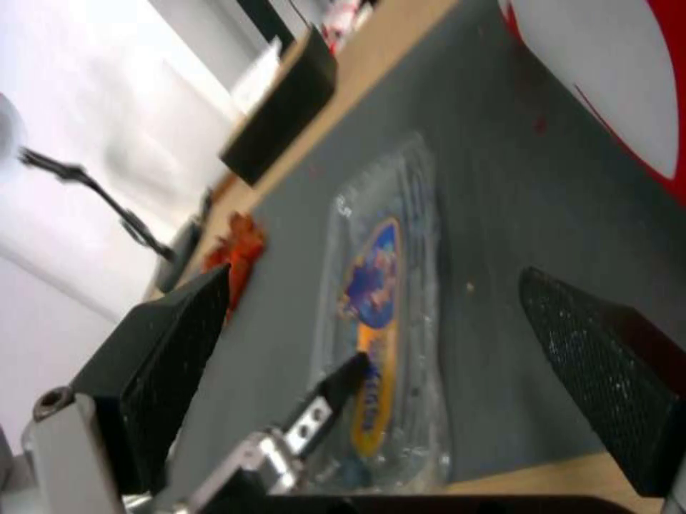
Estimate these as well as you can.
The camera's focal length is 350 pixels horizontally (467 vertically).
<question>What's the z-distance of the spot at <42, 96> from the camera? Use a full sentence.</question>
<answer>Along the camera's viewing axis, the spot at <42, 96> is 764 mm out.</answer>
<question>How far is the spot at <655, 429> located from the spot at <200, 445>? Use a full sentence.</question>
<answer>Between the spot at <655, 429> and the spot at <200, 445>, the distance is 421 mm.</answer>
<question>Given the spot at <200, 445> and the spot at <109, 299>, return the one farther from the camera. Use a full sentence.</question>
<answer>Comparing the spot at <109, 299> and the spot at <200, 445>, the more distant object is the spot at <109, 299>.</answer>
<question>How long would a straight line from the spot at <246, 86> to the spot at <109, 299> be? Use a full sentence.</question>
<answer>The spot at <109, 299> lies at a distance from the spot at <246, 86> of about 952 mm.</answer>
<question>Where along the depth axis is the spot at <655, 429>, counting from the camera? Use a full sentence.</question>
<answer>From the lens, the spot at <655, 429> is about 69 mm away.</answer>
<question>Say the depth of the spot at <133, 273>. Use a full sentence.</question>
<answer>The range from the camera to the spot at <133, 273> is 1125 mm.</answer>
<question>Determine the distance from the spot at <42, 96> to the spot at <133, 273>. Use a full sentence.</question>
<answer>The spot at <42, 96> and the spot at <133, 273> are 472 mm apart.</answer>
